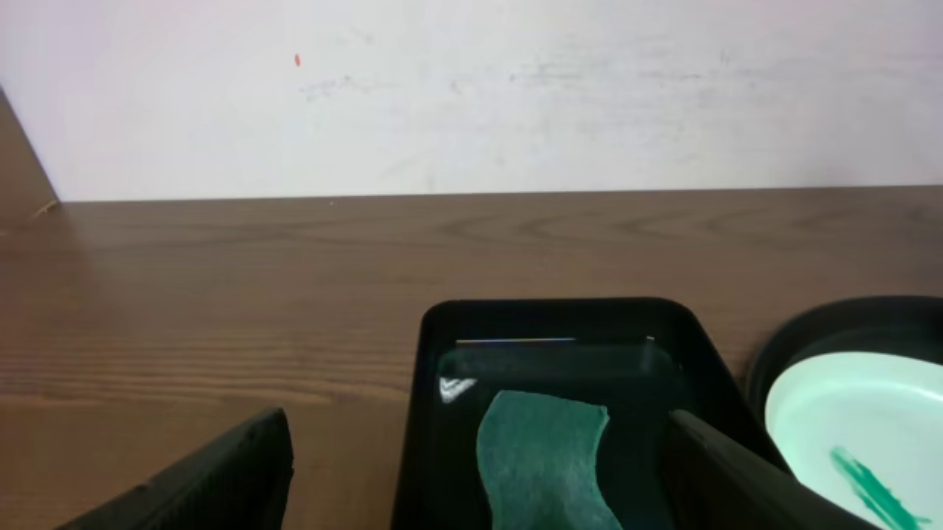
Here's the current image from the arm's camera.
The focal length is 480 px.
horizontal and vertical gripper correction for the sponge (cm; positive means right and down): 4, 12
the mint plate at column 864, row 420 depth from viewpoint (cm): 29
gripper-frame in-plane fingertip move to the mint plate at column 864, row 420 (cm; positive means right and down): 24, 14
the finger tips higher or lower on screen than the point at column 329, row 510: higher
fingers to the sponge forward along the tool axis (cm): 11
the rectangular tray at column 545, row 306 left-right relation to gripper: right
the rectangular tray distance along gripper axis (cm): 22
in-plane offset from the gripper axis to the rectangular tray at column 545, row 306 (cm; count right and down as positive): 5, 10
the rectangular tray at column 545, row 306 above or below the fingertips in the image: above
